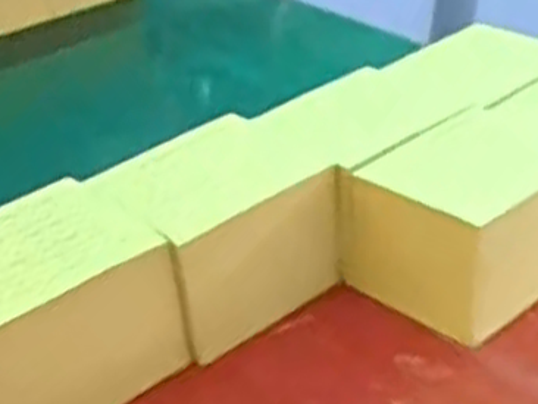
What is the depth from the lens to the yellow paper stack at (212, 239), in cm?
78.0
